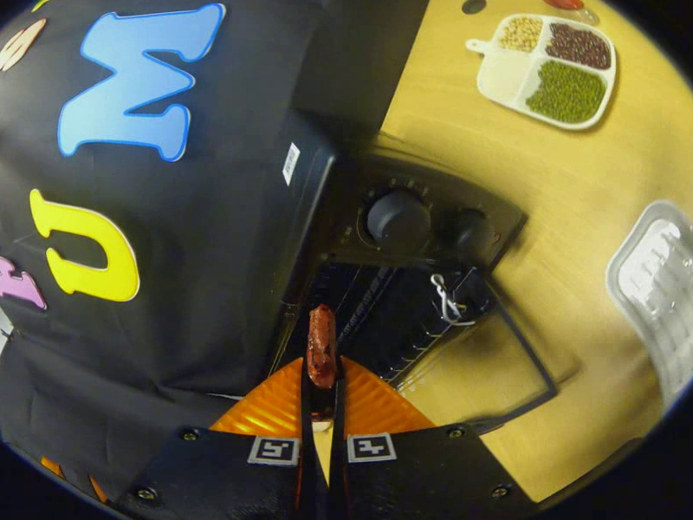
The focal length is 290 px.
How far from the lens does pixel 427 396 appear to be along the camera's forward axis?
0.985ft

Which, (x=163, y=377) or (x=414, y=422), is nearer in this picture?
(x=414, y=422)

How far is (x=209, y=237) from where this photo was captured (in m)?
0.505

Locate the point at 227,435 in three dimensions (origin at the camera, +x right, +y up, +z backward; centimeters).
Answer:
(-3.4, -6.2, -6.3)

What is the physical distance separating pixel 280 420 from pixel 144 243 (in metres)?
0.555

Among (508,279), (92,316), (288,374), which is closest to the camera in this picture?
(288,374)

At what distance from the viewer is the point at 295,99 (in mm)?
370

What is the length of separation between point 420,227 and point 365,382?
99 millimetres

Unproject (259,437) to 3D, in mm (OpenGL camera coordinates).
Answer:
(-24, -61, -65)

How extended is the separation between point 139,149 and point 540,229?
0.576 m

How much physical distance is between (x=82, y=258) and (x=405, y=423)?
713 millimetres

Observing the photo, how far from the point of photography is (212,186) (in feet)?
1.450

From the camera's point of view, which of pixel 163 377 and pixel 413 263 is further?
pixel 163 377

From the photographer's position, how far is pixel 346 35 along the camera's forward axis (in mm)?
305

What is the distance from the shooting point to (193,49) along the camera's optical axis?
0.874 ft

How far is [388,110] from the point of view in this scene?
41.9 centimetres

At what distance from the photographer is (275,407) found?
0.293ft

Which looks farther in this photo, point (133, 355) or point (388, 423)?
point (133, 355)

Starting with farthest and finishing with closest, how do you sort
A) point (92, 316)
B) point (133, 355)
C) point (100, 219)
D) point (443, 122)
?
point (133, 355)
point (92, 316)
point (100, 219)
point (443, 122)

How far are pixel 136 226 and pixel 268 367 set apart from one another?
0.438m

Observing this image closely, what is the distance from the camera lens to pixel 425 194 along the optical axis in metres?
0.155

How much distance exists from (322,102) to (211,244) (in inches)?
14.69

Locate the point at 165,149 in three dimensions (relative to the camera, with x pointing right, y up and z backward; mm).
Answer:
(-307, 214, -370)
